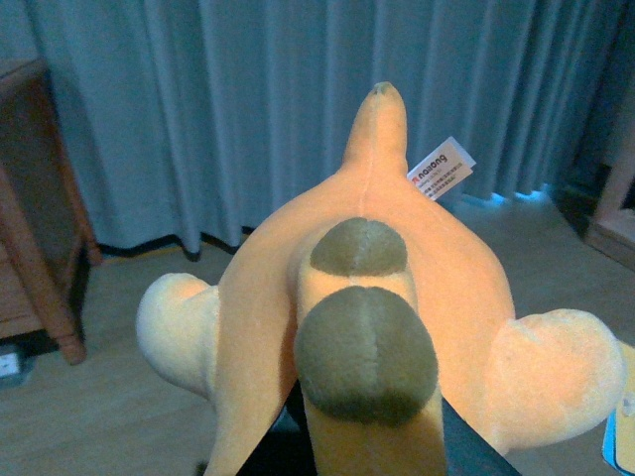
Query: How far into the scene is the floor at (90, 417), counting from the camera? In cm, please. Return JSON.
Result: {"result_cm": 68.9}
Query: From the camera, how far is pixel (129, 389)? In cm, please. Return JSON.
Result: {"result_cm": 73.7}
Query: How far from the camera would you say the plush toy at (367, 298) is? In cm, please. Return JSON.
Result: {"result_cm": 6.7}
